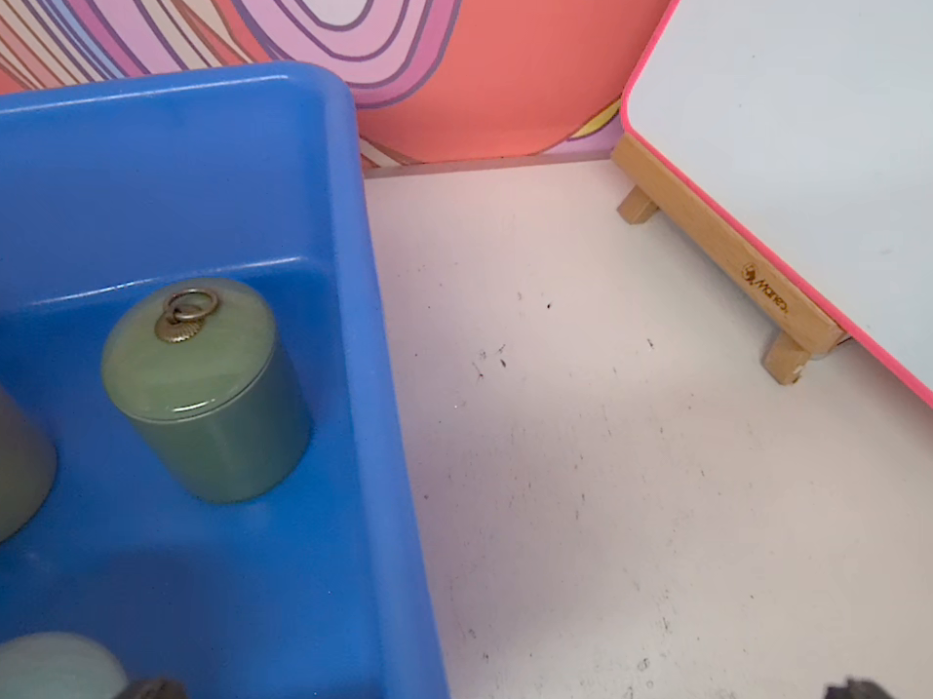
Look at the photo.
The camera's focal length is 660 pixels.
Work out how far the green canister at pixel (x=199, y=369) is from the camera's viewpoint.
a: 300 millimeters b: 109 millimeters c: 181 millimeters d: 500 millimeters
a

What is the longest measurement of the green canister at pixel (x=199, y=369)?
a: 110 millimeters b: 220 millimeters
a

